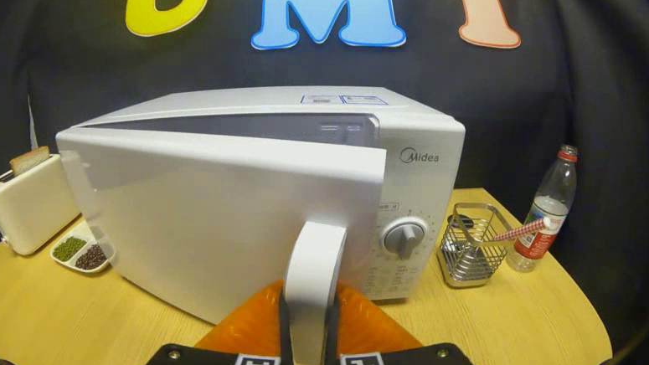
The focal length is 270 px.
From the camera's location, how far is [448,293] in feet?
1.01

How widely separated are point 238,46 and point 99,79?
0.43m

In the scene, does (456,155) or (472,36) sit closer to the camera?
(456,155)

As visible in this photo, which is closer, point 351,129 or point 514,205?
point 351,129

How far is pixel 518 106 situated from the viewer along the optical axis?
1.641ft

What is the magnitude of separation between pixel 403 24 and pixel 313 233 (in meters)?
0.59

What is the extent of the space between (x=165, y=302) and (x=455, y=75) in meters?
0.71

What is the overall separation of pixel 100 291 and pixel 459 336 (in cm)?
47.8

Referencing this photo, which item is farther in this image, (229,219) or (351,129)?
(351,129)

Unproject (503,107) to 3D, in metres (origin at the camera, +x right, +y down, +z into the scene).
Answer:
(0.416, -0.193, 0.513)

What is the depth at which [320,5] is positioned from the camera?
1.620 feet

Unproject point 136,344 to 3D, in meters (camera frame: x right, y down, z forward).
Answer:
(-0.208, 0.216, 0.201)

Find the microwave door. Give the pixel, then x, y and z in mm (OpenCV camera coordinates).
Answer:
(209,216), at (-66, 23, 148)

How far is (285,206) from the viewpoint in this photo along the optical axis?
0.13 meters

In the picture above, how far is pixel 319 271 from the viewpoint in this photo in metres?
0.12

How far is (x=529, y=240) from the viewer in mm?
303

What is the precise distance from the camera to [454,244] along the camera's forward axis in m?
0.34

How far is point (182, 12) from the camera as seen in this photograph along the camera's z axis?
48.5 cm
